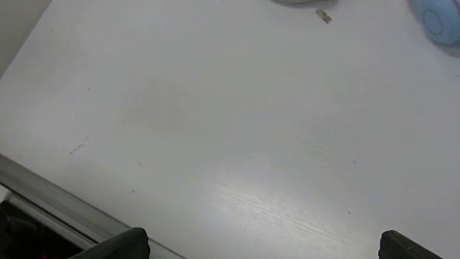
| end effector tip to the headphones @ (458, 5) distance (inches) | 16.4 |
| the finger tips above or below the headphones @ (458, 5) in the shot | below |
